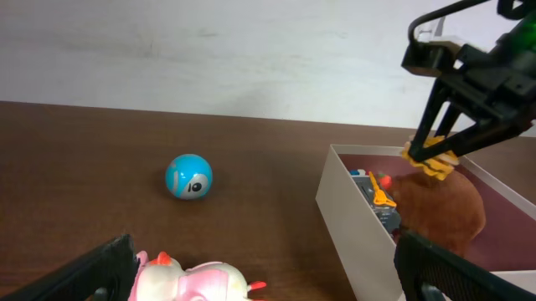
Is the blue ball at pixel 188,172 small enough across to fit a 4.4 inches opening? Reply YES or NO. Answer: YES.
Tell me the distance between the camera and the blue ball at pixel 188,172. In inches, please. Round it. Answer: In camera coordinates, the blue ball at pixel 188,172 has a depth of 13 inches.
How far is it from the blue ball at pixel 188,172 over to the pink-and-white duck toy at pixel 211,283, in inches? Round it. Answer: The pink-and-white duck toy at pixel 211,283 lies at a distance from the blue ball at pixel 188,172 of about 6 inches.
